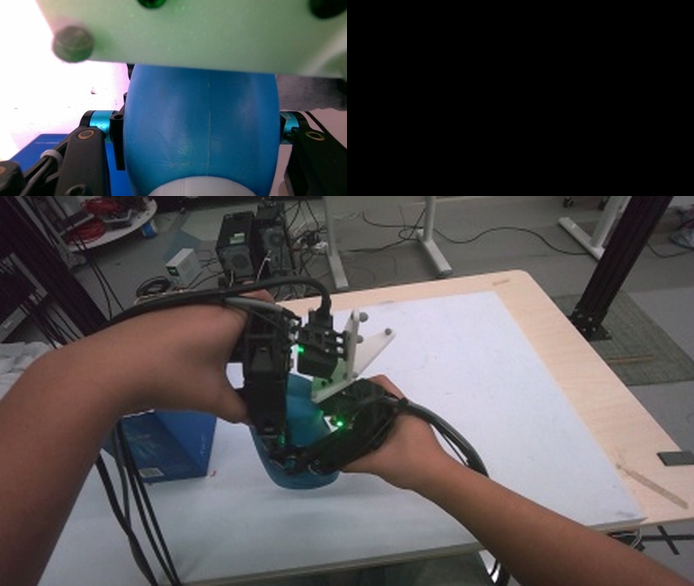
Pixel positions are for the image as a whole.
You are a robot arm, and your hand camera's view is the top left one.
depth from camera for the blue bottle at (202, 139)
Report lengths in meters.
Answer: In camera coordinates, the blue bottle at (202, 139) has a depth of 0.062 m.
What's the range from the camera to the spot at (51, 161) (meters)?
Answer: Seen from the camera, the spot at (51, 161) lies at a depth of 0.069 m.
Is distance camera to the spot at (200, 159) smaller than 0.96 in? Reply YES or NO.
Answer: NO
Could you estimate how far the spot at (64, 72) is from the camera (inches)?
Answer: Along the camera's viewing axis, the spot at (64, 72) is 11.2 in out.
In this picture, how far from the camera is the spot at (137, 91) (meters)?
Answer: The camera sees the spot at (137, 91) at a depth of 0.072 m.
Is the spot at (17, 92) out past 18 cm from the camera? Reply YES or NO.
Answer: YES
